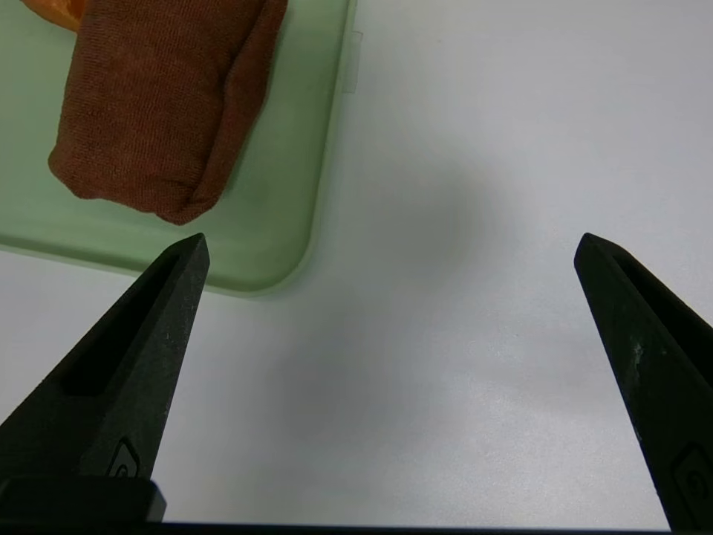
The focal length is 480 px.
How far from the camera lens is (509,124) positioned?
229 mm

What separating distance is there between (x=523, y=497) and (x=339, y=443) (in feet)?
0.30

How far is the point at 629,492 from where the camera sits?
0.22m

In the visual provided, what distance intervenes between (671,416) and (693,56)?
21.0cm

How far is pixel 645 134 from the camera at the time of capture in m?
0.22

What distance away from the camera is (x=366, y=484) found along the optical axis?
23.8 cm

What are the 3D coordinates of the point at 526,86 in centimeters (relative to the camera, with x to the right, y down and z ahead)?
(8.0, -8.5, 22.8)

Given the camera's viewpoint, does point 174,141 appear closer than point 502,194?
Yes

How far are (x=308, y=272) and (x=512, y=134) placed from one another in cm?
11.9

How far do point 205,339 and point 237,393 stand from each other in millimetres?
33

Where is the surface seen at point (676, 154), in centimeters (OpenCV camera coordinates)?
(14.4, -5.1, 21.8)

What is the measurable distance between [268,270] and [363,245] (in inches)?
1.98

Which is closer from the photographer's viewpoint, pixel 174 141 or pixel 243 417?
pixel 174 141

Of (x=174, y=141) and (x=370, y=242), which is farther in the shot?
(x=370, y=242)

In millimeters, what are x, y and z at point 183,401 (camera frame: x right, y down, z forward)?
(-92, 71, 254)

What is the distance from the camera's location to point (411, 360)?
0.772ft

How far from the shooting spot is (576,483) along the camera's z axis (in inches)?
8.77

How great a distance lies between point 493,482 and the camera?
22.9 cm

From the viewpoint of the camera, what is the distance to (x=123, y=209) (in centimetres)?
25.8

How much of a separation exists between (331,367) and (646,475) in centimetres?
15.3

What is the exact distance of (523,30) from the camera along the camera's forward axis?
0.749ft
